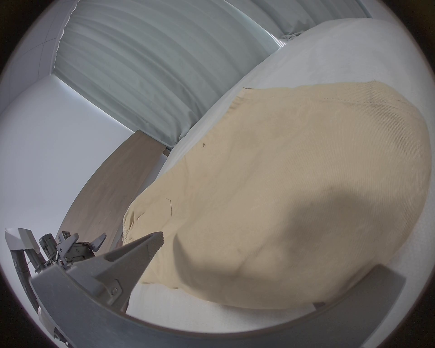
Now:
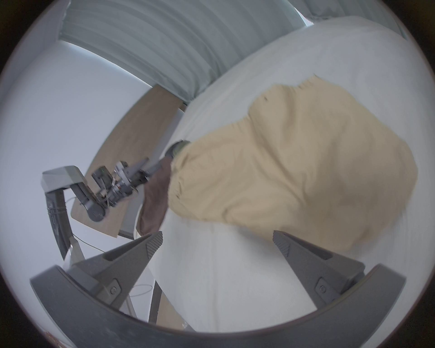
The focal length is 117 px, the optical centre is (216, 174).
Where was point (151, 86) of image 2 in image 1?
[133, 132]
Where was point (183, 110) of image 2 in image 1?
[167, 155]
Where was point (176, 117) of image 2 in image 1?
[158, 164]
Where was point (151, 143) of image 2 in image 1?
[130, 195]
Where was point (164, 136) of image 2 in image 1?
[145, 186]
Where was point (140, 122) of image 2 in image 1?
[119, 171]
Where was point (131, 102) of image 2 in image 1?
[112, 149]
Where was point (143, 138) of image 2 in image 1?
[121, 189]
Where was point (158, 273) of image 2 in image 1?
out of view
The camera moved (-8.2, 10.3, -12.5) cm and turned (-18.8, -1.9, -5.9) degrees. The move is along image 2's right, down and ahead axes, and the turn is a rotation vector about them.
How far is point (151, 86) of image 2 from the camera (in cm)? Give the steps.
In image 1: (133, 132)
Lens distortion: too large to triangulate
Depth ≈ 105.8 cm
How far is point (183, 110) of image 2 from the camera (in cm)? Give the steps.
In image 1: (167, 155)
Lens distortion: too large to triangulate
Depth ≈ 126.7 cm
